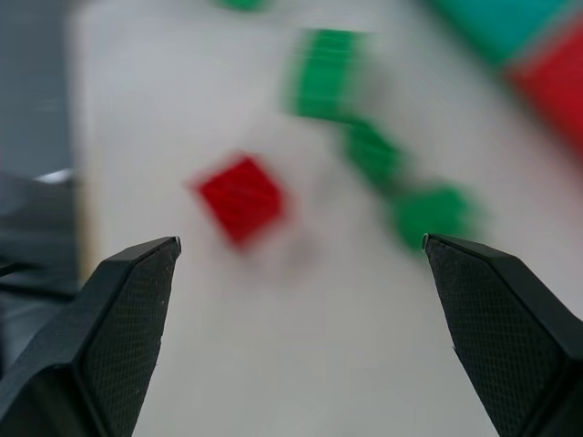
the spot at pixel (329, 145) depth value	188 mm.
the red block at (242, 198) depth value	158 mm.
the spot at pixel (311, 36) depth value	207 mm.
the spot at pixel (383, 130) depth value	188 mm.
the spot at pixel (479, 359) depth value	76 mm.
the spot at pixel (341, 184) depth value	177 mm.
